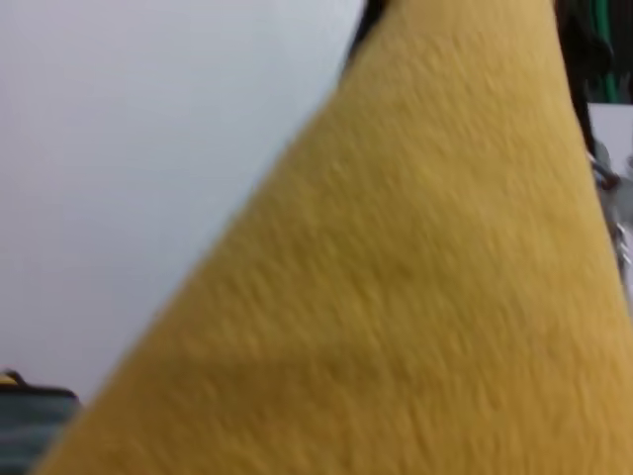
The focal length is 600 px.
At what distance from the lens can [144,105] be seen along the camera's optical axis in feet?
1.665

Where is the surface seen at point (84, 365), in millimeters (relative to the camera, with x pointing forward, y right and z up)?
(491, -182, -101)

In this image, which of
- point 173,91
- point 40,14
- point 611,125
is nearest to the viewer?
point 40,14

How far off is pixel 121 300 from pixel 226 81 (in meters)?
0.228

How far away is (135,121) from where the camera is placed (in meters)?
0.502

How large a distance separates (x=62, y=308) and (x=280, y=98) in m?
0.314

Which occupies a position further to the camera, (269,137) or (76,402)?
(269,137)

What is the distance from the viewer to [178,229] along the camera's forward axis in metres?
0.552

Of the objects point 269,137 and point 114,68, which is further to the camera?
point 269,137

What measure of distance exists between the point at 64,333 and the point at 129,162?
146 millimetres

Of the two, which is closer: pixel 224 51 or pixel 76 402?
pixel 76 402

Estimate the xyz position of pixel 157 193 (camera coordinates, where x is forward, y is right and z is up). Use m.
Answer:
(0.528, -0.133, 0.041)

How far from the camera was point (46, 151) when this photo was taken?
1.457 feet

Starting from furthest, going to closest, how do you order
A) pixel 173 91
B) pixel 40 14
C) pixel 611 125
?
pixel 611 125, pixel 173 91, pixel 40 14

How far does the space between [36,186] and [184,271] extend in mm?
162

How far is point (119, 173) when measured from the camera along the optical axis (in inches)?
19.50

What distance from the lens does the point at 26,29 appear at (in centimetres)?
42.0

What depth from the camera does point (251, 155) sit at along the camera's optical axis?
61.8 centimetres

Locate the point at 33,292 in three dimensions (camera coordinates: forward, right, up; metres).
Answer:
(0.449, -0.204, -0.039)

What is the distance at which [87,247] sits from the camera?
0.480 metres

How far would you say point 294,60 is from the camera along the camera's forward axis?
65.9cm

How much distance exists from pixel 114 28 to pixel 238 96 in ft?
0.481

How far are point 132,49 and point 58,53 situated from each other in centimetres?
6.5
